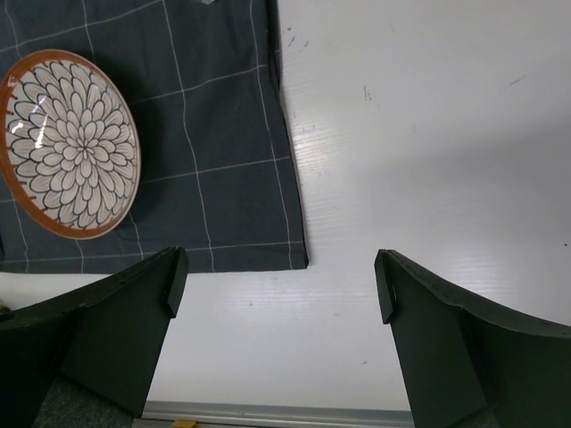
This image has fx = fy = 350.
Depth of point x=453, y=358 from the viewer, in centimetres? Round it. 8 centimetres
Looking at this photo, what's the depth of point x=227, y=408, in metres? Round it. 0.45 metres
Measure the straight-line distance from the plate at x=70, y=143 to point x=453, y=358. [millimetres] 466 millimetres
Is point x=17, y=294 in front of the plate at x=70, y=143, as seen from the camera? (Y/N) N
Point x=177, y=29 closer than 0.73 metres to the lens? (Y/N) Y
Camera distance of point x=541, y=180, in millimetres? 296 millimetres
